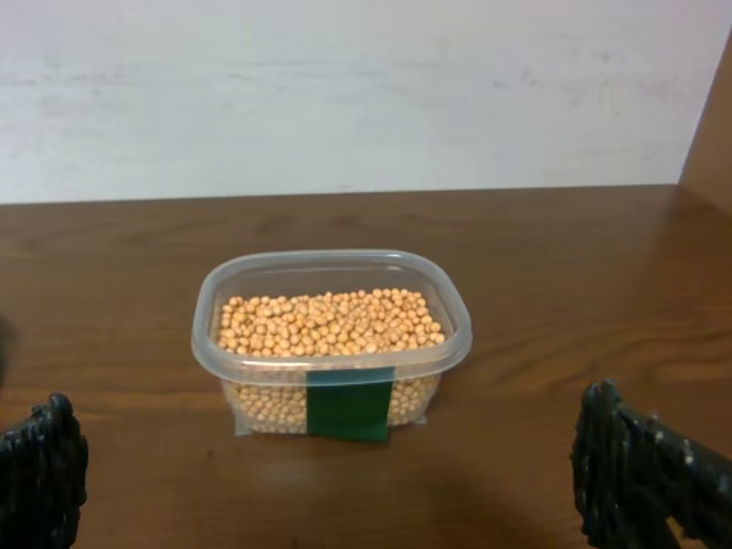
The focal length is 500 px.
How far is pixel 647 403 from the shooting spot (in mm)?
344

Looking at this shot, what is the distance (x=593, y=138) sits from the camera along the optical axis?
642mm

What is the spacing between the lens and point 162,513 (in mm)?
250

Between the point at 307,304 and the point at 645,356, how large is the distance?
25.6 centimetres

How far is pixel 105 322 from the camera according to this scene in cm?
38.1

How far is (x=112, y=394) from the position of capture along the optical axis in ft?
1.039

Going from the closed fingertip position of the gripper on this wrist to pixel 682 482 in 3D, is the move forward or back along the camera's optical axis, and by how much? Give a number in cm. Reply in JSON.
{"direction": "back", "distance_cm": 2.4}

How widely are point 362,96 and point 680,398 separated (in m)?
0.414

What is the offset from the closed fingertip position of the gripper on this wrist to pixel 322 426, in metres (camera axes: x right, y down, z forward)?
(-0.017, 0.055, 0.197)

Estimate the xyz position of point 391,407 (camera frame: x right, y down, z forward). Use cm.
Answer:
(1.4, 7.7, 29.1)

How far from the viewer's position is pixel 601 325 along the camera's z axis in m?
0.416

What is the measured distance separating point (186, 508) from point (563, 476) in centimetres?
20.8

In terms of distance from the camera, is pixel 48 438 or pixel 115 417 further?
pixel 115 417

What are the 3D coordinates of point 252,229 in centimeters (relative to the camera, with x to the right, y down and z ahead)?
(-12.4, -4.9, 52.7)

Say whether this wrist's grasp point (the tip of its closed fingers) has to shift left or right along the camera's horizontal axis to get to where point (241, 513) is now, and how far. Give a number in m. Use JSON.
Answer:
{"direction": "left", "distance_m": 0.056}

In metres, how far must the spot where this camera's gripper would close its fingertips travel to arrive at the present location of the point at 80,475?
0.046

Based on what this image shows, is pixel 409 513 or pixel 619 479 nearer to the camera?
pixel 619 479

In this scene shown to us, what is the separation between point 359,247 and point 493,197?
0.224 metres

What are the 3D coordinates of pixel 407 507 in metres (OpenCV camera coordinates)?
(0.022, 0.123, 0.265)

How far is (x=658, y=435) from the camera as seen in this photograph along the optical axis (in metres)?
0.076

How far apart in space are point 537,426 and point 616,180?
18.83 inches

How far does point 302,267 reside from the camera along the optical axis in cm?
34.0

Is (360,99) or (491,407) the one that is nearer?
(491,407)

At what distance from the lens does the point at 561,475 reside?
28.9 cm

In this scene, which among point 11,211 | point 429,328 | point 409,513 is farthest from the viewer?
point 11,211

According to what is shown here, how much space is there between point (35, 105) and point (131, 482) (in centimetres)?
44.1

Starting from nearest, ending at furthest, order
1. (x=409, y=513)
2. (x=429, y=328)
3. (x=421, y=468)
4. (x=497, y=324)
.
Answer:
(x=409, y=513)
(x=421, y=468)
(x=429, y=328)
(x=497, y=324)
